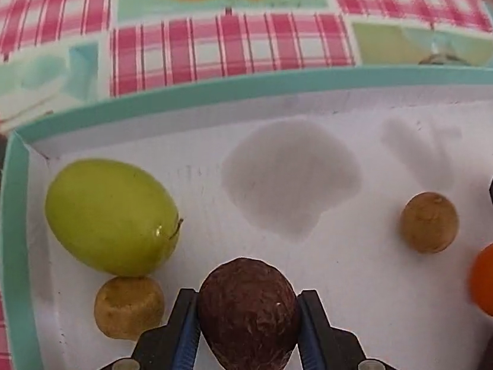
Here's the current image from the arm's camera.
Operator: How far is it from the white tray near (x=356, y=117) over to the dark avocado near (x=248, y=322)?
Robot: 11.2 centimetres
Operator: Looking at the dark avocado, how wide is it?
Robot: 3.2 centimetres
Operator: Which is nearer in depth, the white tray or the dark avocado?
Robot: the dark avocado
